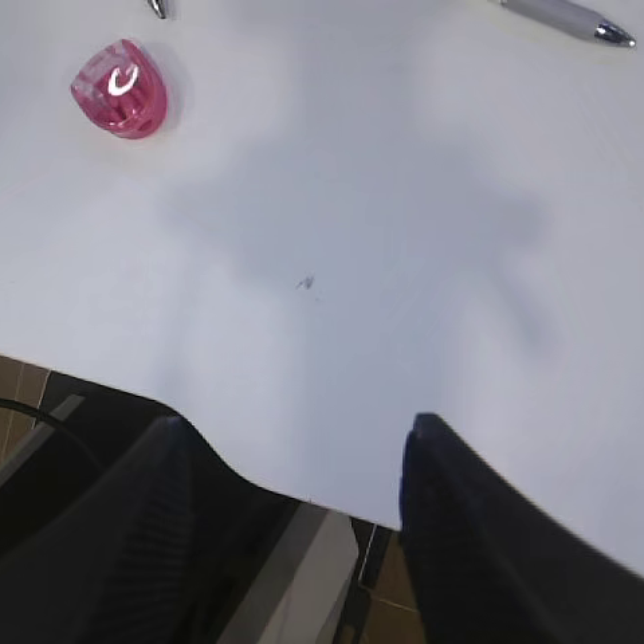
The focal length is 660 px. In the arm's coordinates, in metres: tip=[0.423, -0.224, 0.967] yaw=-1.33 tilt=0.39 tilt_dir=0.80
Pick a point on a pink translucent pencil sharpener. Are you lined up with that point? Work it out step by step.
Pink translucent pencil sharpener: pixel (120, 90)
Going straight down, the gripper lands at: (368, 314)
Error right in the picture ≈ -0.110 m
Error up in the picture ≈ 0.100 m
Picture right, in the arm's axes = (cos(yaw), sin(yaw)) = (cos(-1.33), sin(-1.33)) = (0.238, -0.971)
Picture up, in the arm's axes = (-sin(yaw), cos(yaw)) = (0.971, 0.238)
Move = error right · picture right + error up · picture up = -0.110 · (0.238, -0.971) + 0.100 · (0.971, 0.238) = (0.071, 0.131) m
Target = tip + move = (0.423, -0.224) + (0.071, 0.131) = (0.494, -0.093) m
Distance to move = √(0.071² + 0.131²) = 0.149 m
Lined up (within 0.02 m)? 0.149 ≥ 0.02, so no
